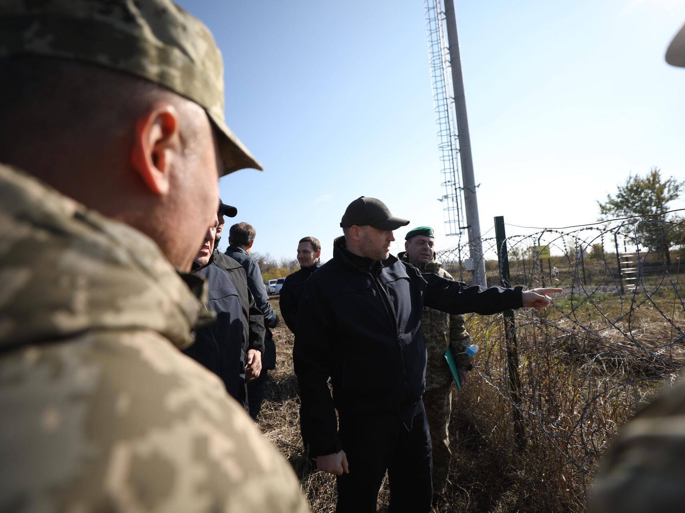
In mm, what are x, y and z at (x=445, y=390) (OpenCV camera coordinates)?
(958, 1242, 3555)

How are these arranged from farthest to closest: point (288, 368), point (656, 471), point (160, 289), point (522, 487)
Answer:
point (288, 368) > point (522, 487) > point (160, 289) > point (656, 471)

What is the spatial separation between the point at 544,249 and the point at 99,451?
3.48 m

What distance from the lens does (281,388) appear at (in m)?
6.34

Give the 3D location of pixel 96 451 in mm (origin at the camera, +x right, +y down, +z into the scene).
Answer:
(-246, 196, 397)

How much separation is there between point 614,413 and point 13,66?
3.78 metres

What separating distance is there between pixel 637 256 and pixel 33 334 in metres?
3.32

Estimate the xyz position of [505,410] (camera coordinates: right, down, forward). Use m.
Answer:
(1.62, 1.53, 3.78)

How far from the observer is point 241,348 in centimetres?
276

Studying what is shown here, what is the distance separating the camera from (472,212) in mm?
8286

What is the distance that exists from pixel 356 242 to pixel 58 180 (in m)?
2.18

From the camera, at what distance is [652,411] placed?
430 mm

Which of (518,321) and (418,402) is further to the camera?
(518,321)

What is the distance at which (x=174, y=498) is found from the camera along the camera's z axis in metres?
0.41

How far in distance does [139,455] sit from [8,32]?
754mm

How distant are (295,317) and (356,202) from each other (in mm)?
2461

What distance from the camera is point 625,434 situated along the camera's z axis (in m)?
0.44

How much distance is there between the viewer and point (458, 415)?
466 cm

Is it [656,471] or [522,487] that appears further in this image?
[522,487]

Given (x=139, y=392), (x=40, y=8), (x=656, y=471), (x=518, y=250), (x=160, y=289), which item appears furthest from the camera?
(x=518, y=250)

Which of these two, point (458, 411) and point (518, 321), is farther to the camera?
point (458, 411)

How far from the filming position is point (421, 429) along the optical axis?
2.59m

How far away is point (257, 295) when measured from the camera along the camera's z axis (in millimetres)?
4283
